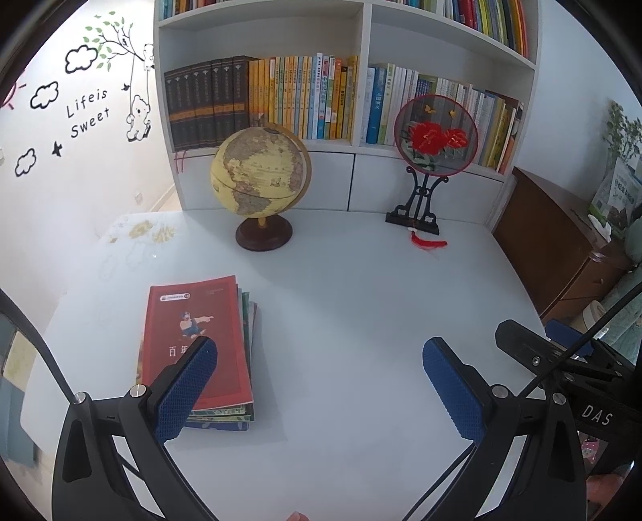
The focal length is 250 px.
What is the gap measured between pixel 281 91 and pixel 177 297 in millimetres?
485

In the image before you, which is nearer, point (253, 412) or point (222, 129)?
point (253, 412)

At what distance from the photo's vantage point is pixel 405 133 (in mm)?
465

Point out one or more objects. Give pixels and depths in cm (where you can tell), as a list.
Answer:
- white table (353, 321): 41.1 cm
- white bookshelf (361, 148): 52.3 cm
- globe (261, 176): 38.1 cm
- brown cabinet (554, 249)

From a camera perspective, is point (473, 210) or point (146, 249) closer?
point (146, 249)

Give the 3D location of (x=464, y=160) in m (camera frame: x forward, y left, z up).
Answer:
(0.448, -0.332, 0.244)

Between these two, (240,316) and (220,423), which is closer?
(220,423)

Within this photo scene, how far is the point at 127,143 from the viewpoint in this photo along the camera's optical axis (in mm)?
1234

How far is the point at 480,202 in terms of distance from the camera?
0.600 meters

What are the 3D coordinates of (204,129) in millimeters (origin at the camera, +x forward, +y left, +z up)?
(482, 273, 334)

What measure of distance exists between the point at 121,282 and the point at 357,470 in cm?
58.2

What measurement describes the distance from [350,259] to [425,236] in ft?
0.748

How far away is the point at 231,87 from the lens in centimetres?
41.7

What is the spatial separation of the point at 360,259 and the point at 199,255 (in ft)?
1.156

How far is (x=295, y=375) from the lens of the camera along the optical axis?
0.340 meters

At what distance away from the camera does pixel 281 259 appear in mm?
507

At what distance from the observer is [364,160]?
0.545m

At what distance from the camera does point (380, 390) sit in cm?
32.5
